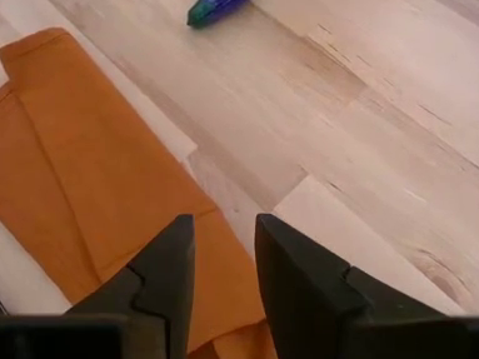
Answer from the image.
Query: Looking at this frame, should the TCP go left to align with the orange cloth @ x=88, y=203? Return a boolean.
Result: True
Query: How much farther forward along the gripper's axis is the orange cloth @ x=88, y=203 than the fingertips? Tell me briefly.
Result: Roughly 0.197 m.
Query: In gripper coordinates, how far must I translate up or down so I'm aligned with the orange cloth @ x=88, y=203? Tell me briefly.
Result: It's 0.091 m down.
